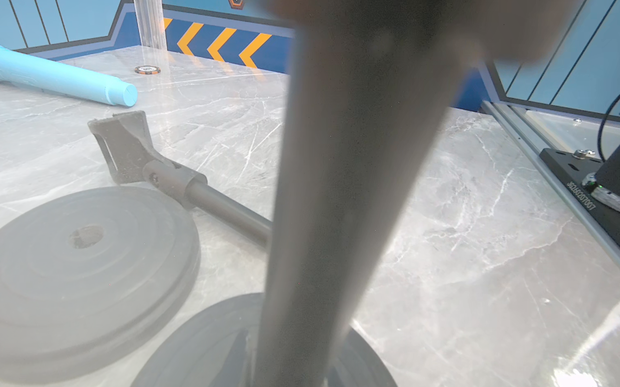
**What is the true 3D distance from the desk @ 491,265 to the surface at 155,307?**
21.4cm

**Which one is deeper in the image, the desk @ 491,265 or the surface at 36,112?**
the surface at 36,112

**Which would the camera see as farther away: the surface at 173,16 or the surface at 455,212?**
the surface at 173,16

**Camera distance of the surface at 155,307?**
12.3cm

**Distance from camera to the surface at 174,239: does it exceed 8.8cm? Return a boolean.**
true

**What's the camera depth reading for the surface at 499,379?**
14.5cm

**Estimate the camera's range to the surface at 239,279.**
15.9cm

